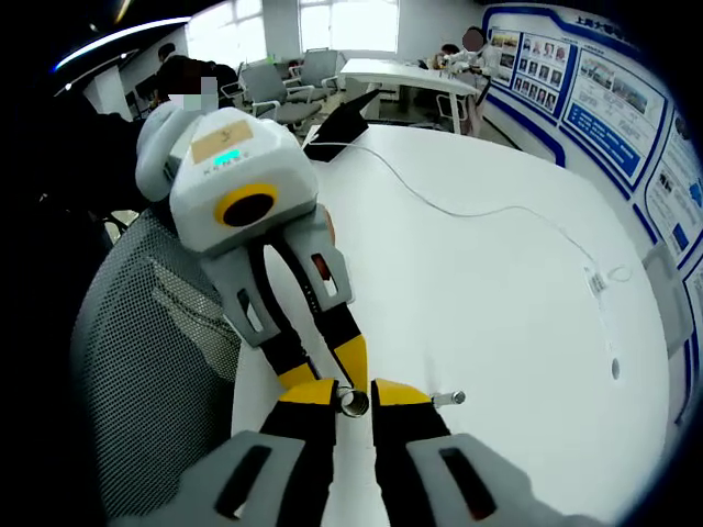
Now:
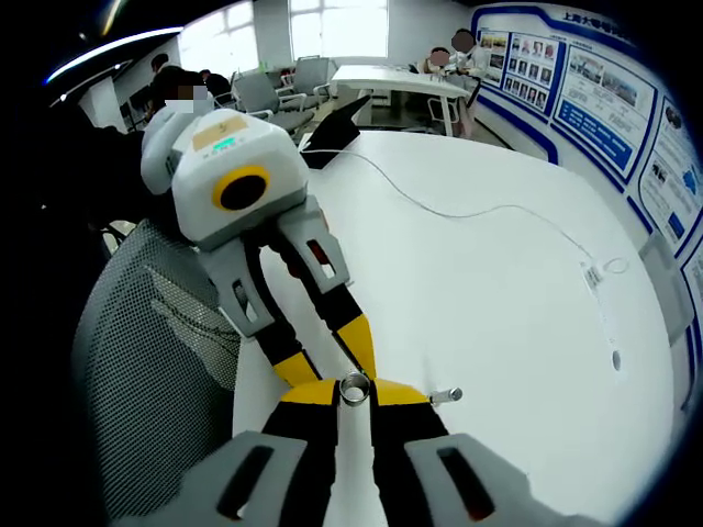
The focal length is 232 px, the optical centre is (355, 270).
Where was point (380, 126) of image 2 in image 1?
[388, 121]
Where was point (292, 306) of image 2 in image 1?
[295, 307]
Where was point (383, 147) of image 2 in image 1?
[391, 143]
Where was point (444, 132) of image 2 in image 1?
[452, 129]
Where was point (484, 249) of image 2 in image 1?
[490, 250]
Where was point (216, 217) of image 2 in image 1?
moved
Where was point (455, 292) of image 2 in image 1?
[459, 293]
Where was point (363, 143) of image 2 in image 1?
[370, 137]
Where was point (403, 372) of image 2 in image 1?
[405, 372]
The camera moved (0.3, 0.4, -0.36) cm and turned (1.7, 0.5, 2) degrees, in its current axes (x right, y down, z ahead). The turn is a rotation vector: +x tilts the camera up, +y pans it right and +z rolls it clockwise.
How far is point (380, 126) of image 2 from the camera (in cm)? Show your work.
Match in image 1: (388, 121)
Lens distortion: too large to triangulate
Depth by eye: about 231.6 cm
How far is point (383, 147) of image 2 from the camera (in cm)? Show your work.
Match in image 1: (391, 143)
Lens distortion: too large to triangulate
Depth by eye: about 50.1 cm
